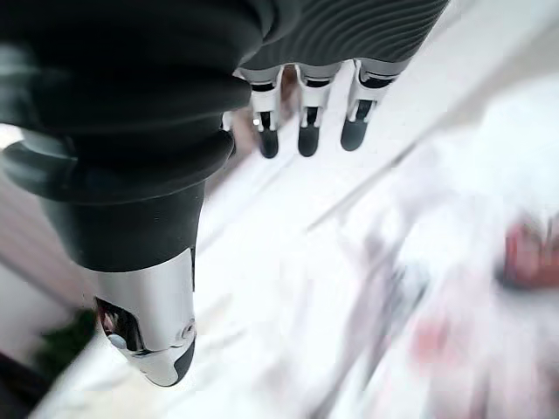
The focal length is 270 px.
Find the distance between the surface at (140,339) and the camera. approximately 0.074 metres
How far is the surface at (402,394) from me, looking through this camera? approximately 0.190 metres
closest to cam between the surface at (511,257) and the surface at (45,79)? the surface at (45,79)
